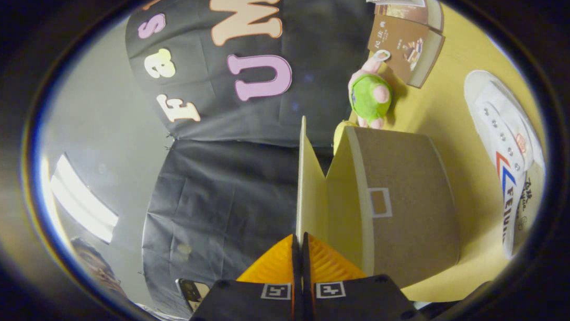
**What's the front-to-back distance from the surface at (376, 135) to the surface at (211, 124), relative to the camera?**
0.899m, approximately.

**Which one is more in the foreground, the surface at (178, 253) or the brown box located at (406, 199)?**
The brown box located at (406, 199) is nearer the lens.

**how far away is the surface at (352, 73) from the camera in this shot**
Looks like 0.641m.

